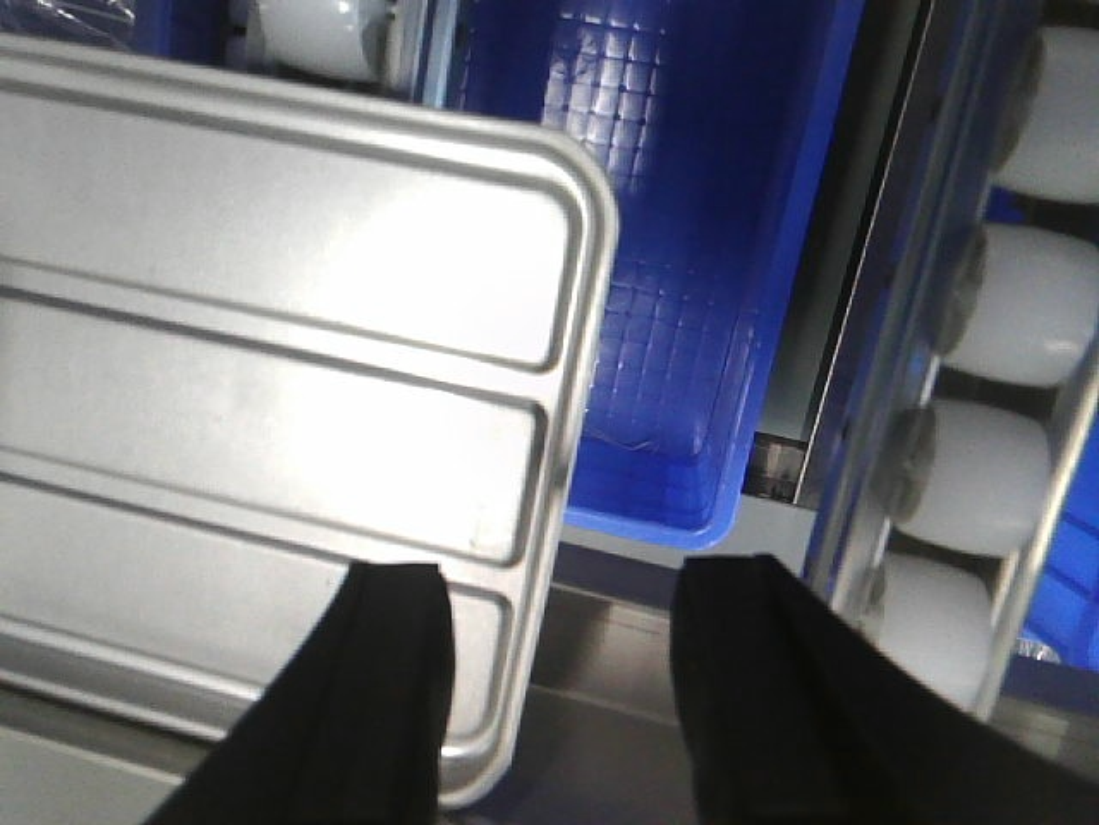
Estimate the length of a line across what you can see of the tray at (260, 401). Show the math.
True span ≈ 13.2 cm
Edge pixels: (201, 735), (316, 90)
Span in the image = √((316 − 201)² + (735 − 90)²) = 655 px
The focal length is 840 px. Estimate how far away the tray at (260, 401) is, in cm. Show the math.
Depth = focal length × true span ÷ span in the image = 840 × 13.2 ÷ 655 = 16.9 cm
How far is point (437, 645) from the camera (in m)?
0.095
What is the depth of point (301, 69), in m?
0.197
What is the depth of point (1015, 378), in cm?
17.7
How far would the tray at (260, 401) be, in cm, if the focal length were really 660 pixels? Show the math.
Depth = focal length × true span ÷ span in the image = 660 × 13.2 ÷ 655 = 13.3 cm
